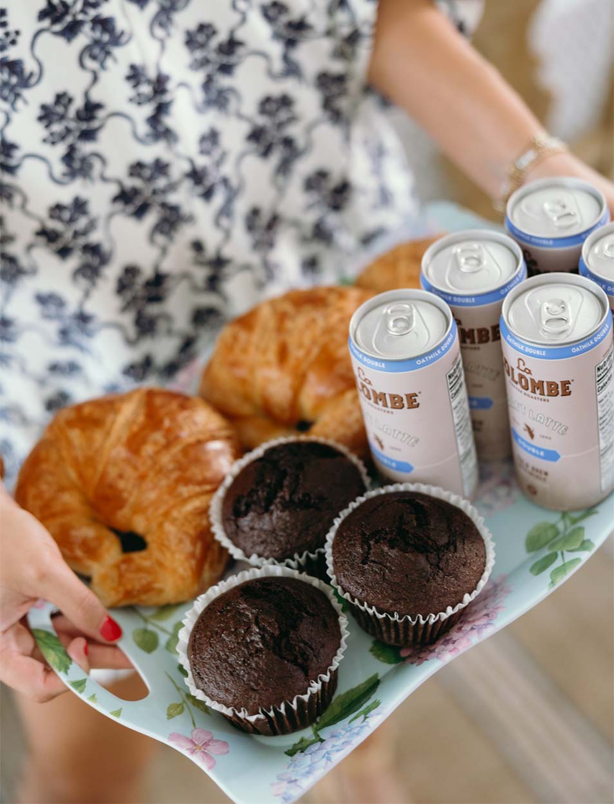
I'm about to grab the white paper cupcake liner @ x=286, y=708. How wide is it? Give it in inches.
I'd estimate 3.2 inches.

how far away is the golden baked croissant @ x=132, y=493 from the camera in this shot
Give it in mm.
It's roughly 712 millimetres from the lens.

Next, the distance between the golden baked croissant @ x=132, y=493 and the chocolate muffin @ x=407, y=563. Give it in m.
It's about 0.168 metres.

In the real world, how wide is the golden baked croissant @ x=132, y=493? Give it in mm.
About 118 millimetres across.

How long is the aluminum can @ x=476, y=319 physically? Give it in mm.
Best guess, 121 millimetres.

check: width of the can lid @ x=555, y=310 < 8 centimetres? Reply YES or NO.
YES.

